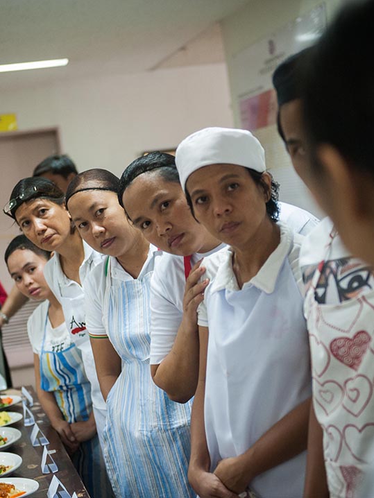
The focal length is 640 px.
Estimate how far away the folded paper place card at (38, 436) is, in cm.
205.3
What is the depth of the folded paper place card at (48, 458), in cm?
180.0
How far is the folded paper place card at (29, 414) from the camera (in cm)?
236.5
